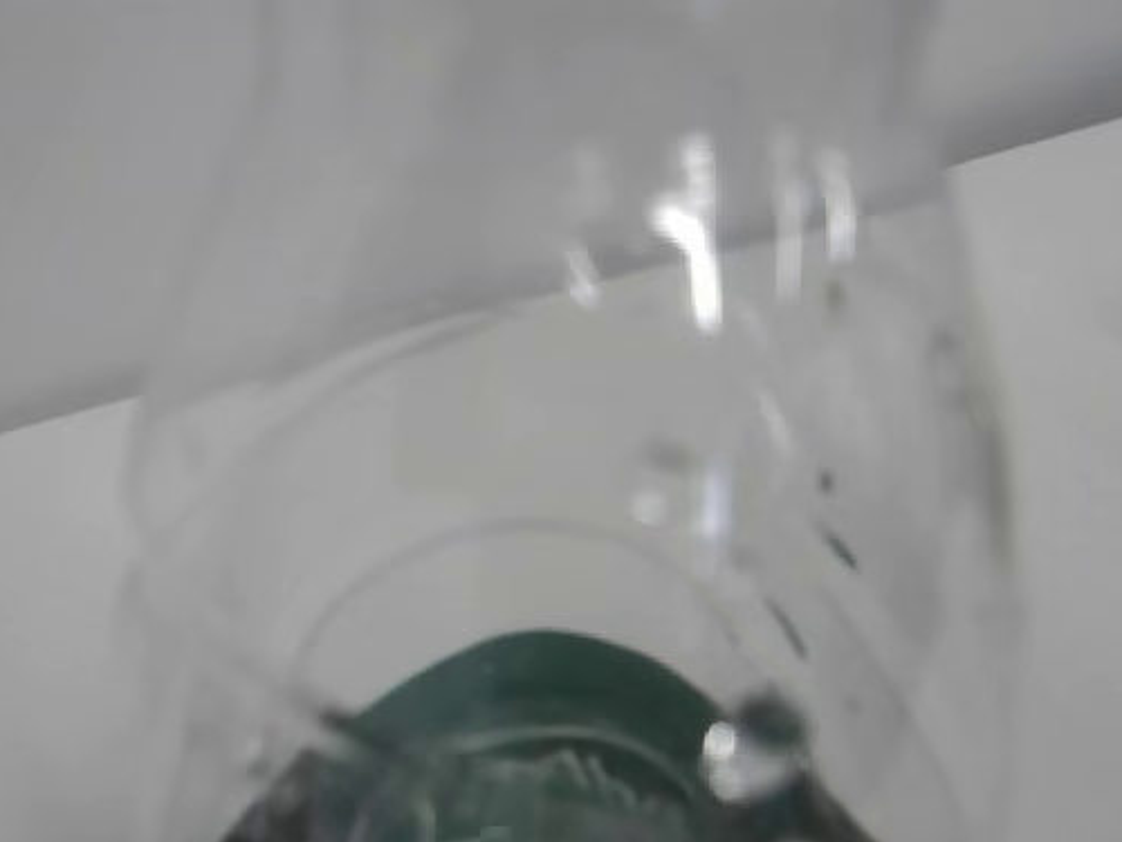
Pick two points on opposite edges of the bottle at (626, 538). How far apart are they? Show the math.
Actual size ≈ 20.9 cm
Endpoints: (140, 538), (1010, 538)
Size in the image = 1010 - 140 = 870 px
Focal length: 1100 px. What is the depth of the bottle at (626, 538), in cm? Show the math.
Depth = focal length * actual size / size in the image = 1100 * 20.9 / 870 = 26.4 cm
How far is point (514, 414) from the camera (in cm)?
31.1
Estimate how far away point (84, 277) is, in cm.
28.1
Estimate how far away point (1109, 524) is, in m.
0.281
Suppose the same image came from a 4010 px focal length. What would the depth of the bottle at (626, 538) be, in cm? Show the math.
Depth = focal length * actual size / size in the image = 4010 * 20.9 / 870 = 96.3 cm
